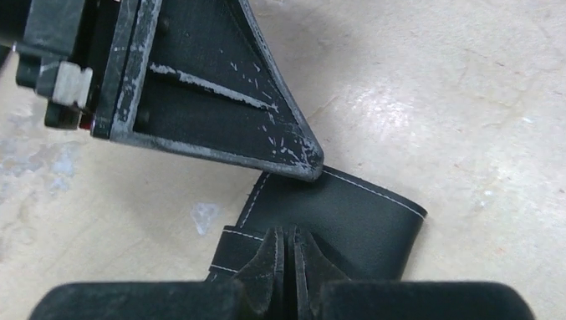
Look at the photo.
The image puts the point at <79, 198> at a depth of 222 mm.
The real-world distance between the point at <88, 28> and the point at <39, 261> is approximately 177 mm.
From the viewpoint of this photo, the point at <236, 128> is 131 mm away.
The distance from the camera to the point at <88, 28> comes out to 104 mm.
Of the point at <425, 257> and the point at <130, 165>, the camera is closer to the point at <425, 257>.
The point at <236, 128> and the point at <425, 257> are 97 mm apart.
